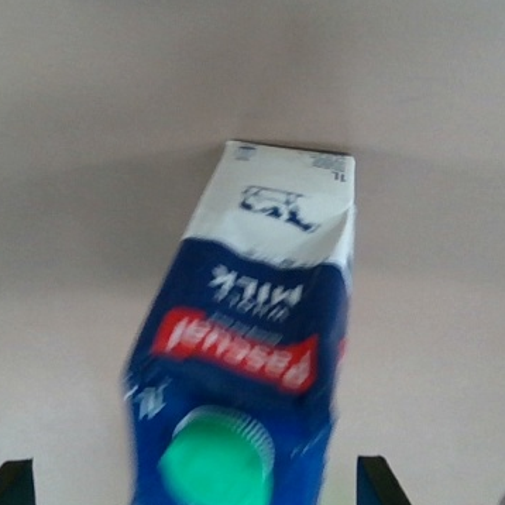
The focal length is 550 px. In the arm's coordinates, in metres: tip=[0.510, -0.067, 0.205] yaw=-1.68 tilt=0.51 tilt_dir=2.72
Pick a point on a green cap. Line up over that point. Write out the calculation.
Green cap: pixel (217, 459)
Spot straight below the gripper: (201, 442)
Offset right in the image ≈ 0.006 m
Offset up in the image ≈ -0.004 m
Image right, in the arm's axes = (cos(yaw), sin(yaw)) = (cos(-1.68), sin(-1.68)) = (-0.109, -0.994)
Image up, in the arm's axes = (-sin(yaw), cos(yaw)) = (0.994, -0.109)
Move = offset right × image right + offset up × image up = 0.006 × (-0.109, -0.994) + (-0.004) × (0.994, -0.109) = (-0.005, -0.006) m
Target = tip + move = (0.510, -0.067) + (-0.005, -0.006) = (0.505, -0.073) m
Distance to move = √((-0.005)² + (-0.006)²) = 0.008 m
Already lined up (within 0.02 m)? 0.008 < 0.02, so yes
